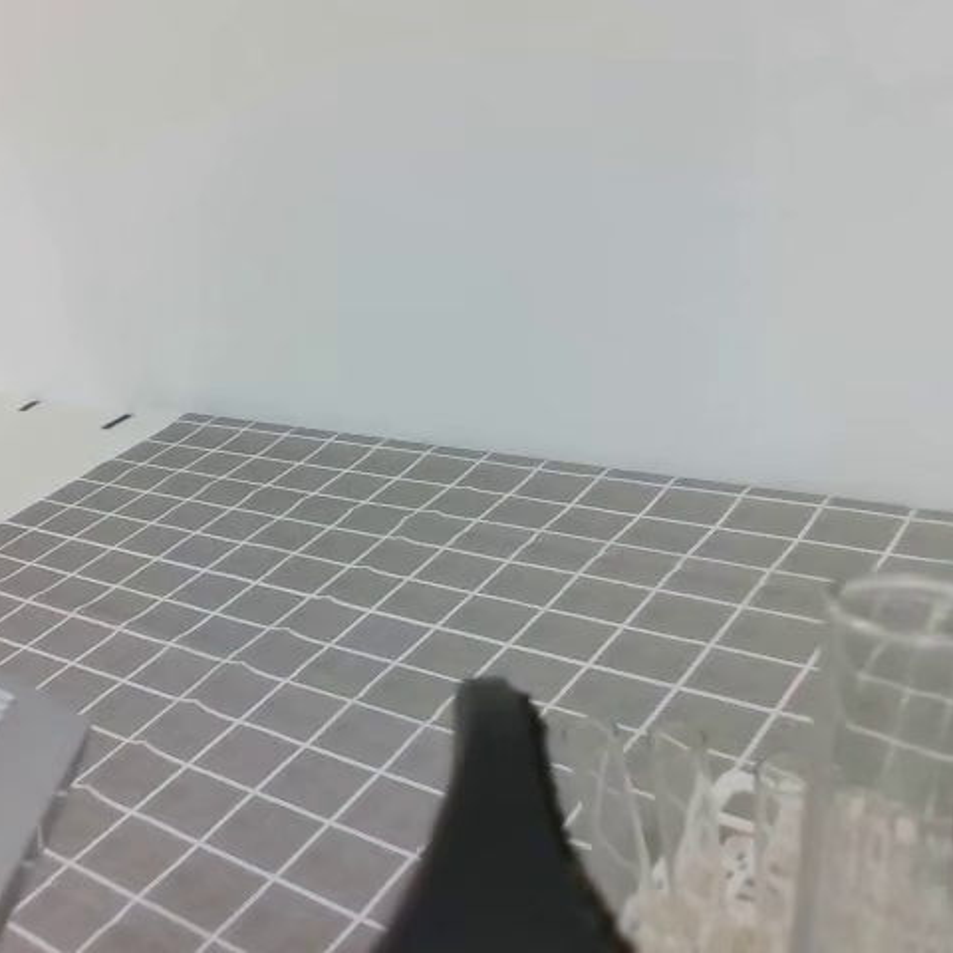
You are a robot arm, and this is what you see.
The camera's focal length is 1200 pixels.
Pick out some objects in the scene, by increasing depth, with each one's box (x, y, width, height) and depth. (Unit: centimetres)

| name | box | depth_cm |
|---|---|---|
| clear glass | [651, 723, 74, 230] | 39.1 |
| clear glass | [562, 719, 89, 220] | 47.9 |

